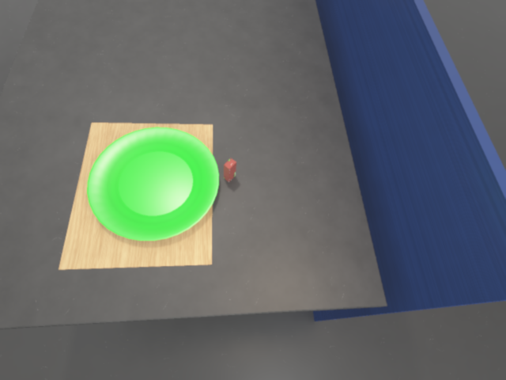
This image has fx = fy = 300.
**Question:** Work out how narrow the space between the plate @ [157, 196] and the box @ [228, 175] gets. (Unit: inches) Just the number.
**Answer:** 0.4

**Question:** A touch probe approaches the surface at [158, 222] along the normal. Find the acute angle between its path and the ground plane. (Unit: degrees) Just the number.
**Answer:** 74

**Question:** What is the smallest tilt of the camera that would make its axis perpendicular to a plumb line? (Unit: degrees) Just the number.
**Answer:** 64

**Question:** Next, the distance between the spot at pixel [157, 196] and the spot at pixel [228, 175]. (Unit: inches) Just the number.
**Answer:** 6.0

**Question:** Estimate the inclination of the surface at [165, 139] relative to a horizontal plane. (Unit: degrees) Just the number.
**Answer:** 15

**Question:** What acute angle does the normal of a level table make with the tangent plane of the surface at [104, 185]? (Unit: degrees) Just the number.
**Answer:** 75

